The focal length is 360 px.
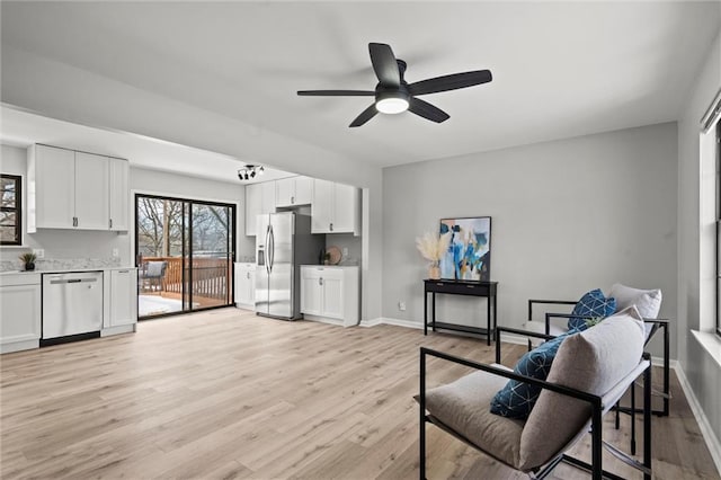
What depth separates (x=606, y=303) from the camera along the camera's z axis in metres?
2.95

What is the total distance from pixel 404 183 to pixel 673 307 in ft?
11.5

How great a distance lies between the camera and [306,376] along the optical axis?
3.40 m

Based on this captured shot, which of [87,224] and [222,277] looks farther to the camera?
[222,277]

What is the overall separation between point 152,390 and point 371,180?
12.8 feet

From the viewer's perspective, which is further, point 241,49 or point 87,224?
point 87,224

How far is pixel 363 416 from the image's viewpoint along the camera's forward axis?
2.62 meters

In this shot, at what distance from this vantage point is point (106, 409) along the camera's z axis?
8.95ft

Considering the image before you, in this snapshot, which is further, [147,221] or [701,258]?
[147,221]

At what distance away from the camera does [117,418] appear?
2.58 metres

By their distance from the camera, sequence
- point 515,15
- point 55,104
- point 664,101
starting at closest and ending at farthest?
point 515,15 → point 55,104 → point 664,101

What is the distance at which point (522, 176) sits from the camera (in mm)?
4613

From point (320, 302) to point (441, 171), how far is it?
9.01 feet

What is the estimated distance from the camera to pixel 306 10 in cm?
201

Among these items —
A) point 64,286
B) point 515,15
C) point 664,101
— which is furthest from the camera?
point 64,286

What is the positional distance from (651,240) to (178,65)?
4.69 m

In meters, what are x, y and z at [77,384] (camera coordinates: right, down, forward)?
(-2.51, 1.28, 3.23)

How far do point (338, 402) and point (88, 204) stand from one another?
4509mm

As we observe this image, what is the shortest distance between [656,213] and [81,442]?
528cm

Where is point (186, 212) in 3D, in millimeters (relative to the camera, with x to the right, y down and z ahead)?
(-3207, -509, 6723)

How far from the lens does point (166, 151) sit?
4906 millimetres

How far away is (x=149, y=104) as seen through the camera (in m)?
2.96

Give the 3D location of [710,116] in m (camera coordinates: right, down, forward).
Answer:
(2.24, -0.79, 2.34)
